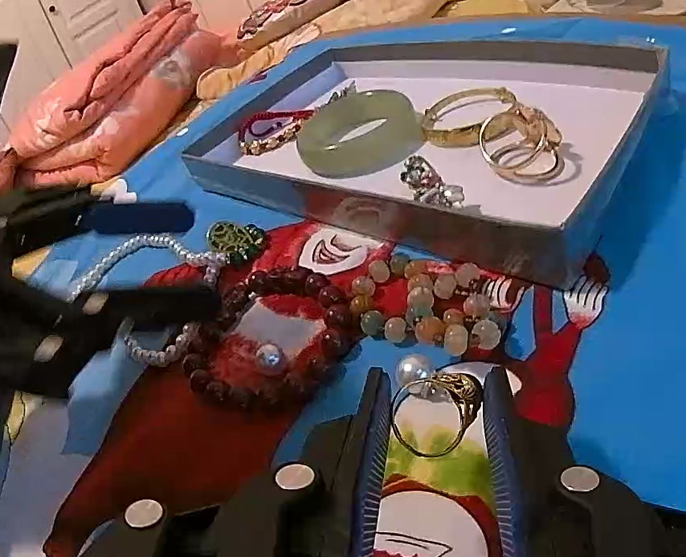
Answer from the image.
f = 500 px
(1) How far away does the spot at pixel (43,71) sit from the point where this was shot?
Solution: 183.0 cm
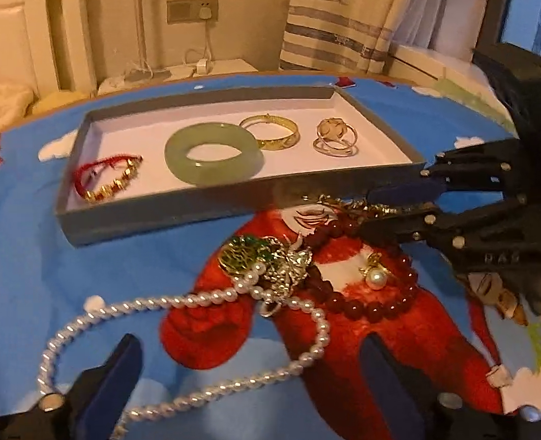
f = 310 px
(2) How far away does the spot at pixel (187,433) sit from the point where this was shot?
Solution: 11.5 cm
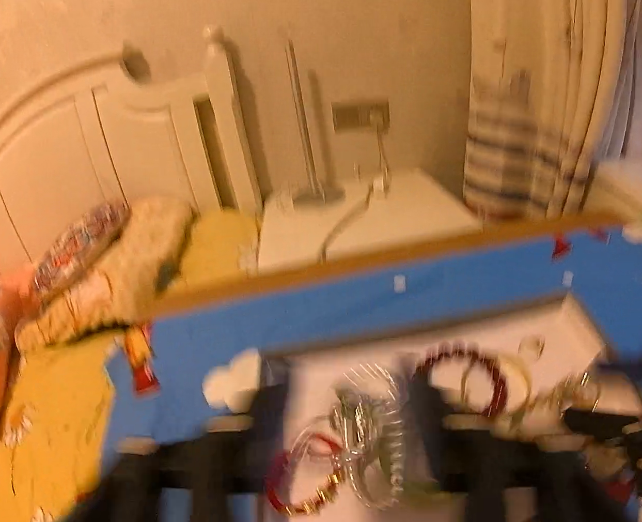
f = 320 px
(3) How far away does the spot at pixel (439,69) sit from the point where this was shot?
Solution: 82.5 cm
